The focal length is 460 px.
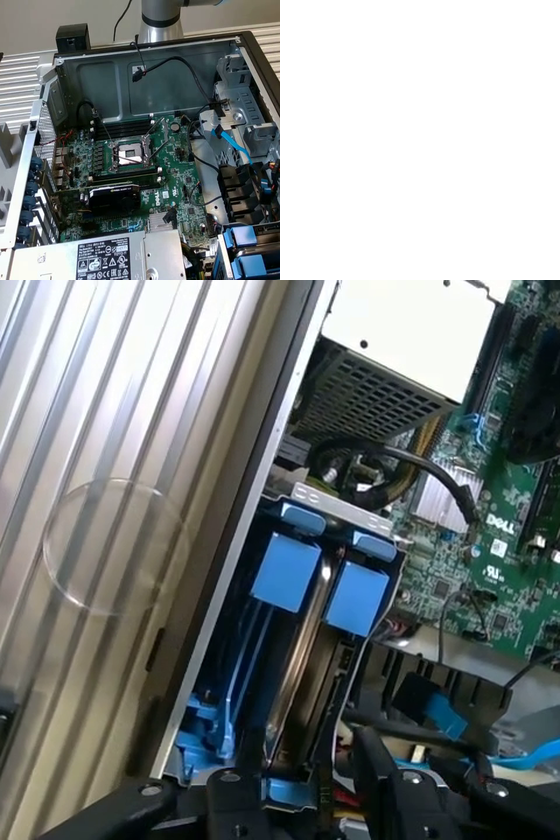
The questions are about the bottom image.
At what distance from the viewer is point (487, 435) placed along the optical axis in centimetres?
35.6

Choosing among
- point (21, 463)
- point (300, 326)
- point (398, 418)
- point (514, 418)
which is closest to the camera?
point (300, 326)

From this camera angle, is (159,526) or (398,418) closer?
(398,418)

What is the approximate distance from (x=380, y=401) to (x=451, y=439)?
0.169 metres

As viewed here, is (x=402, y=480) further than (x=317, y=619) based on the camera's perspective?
Yes

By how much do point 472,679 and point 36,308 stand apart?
1.207 ft

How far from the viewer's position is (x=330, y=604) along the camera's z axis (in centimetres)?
18.3

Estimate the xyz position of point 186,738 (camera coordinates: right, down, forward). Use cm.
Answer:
(-4.2, 8.0, 20.2)

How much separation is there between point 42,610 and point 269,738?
8.03 inches

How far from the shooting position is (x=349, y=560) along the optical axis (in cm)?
18.9

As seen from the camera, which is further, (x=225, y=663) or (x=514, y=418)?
(x=514, y=418)

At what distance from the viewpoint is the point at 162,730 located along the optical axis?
0.518ft

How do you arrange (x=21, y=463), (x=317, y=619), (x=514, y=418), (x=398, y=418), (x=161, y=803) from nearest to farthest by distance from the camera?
(x=161, y=803), (x=317, y=619), (x=398, y=418), (x=21, y=463), (x=514, y=418)

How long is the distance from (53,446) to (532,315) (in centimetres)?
36.4

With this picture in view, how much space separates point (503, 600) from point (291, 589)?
255 millimetres

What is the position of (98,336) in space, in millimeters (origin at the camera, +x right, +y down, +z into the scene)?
(-125, -154, 313)

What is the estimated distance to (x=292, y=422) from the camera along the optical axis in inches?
8.12

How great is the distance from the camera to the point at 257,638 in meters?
0.202

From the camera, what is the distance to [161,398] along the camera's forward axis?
12.78 inches

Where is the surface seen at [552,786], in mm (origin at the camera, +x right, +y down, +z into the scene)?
(140, 117, 233)

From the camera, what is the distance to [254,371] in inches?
13.35

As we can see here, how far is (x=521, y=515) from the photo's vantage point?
14.35 inches

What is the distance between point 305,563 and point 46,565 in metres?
0.211
